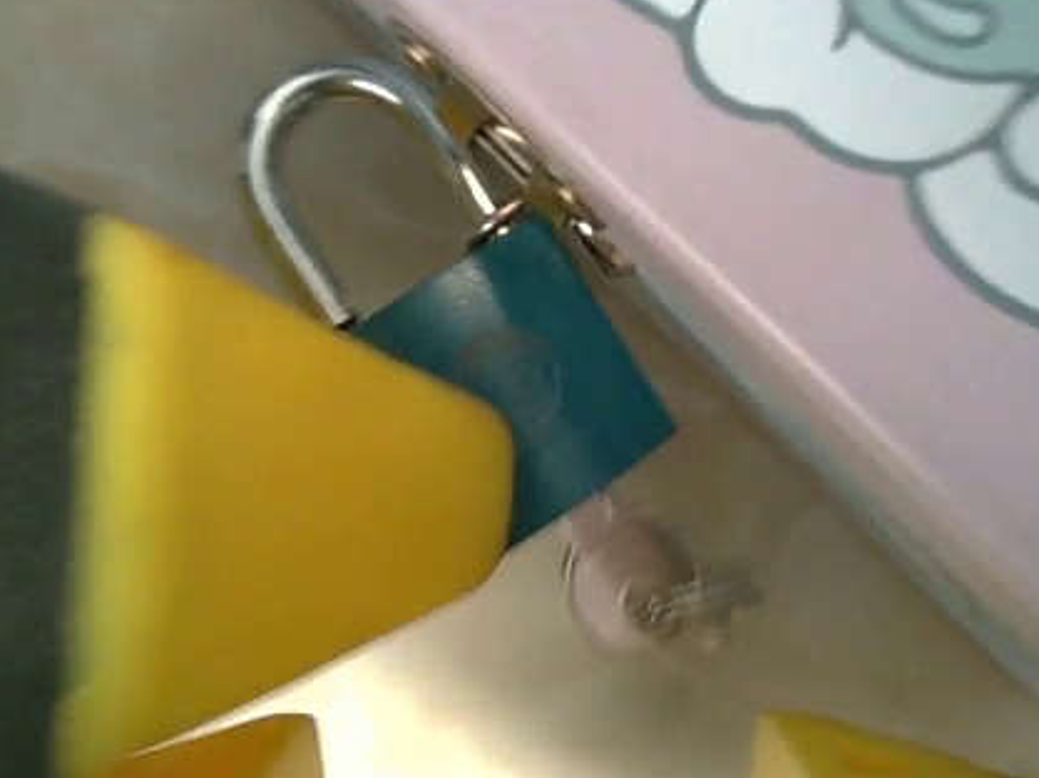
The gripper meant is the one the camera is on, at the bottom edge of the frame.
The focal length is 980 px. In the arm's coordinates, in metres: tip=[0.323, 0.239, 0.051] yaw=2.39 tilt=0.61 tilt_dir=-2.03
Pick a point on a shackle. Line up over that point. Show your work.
Shackle: at (314, 160)
Going straight down, the gripper lands at: (594, 691)
Gap right in the picture: about -0.042 m
Gap up in the picture: about 0.077 m
Picture right, in the arm's axes = (cos(yaw), sin(yaw)) = (cos(2.39), sin(2.39)) = (-0.731, 0.683)
Picture up, in the arm's axes = (-sin(yaw), cos(yaw)) = (-0.683, -0.731)
Move = gap right * picture right + gap up * picture up = -0.042 * (-0.731, 0.683) + 0.077 * (-0.683, -0.731) = (-0.022, -0.085) m
Target = tip + move = (0.323, 0.239) + (-0.022, -0.085) = (0.301, 0.154) m
Length of the move = sqrt((-0.022)^2 + (-0.085)^2) = 0.088 m
Already lined up (within 0.02 m)? 0.088 >= 0.02, so no
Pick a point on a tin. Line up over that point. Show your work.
Tin: at (930, 259)
Going straight down, the gripper lands at: (594, 691)
Gap right in the picture: about 0.030 m
Gap up in the picture: about 0.038 m
Picture right, in the arm's axes = (cos(yaw), sin(yaw)) = (cos(2.39), sin(2.39)) = (-0.731, 0.683)
Picture up, in the arm's axes = (-sin(yaw), cos(yaw)) = (-0.683, -0.731)
Move = gap right * picture right + gap up * picture up = 0.030 * (-0.731, 0.683) + 0.038 * (-0.683, -0.731) = (-0.048, -0.007) m
Target = tip + move = (0.323, 0.239) + (-0.048, -0.007) = (0.275, 0.232) m
Length of the move = sqrt((-0.048)^2 + (-0.007)^2) = 0.049 m
Already lined up (within 0.02 m)? 0.049 >= 0.02, so no
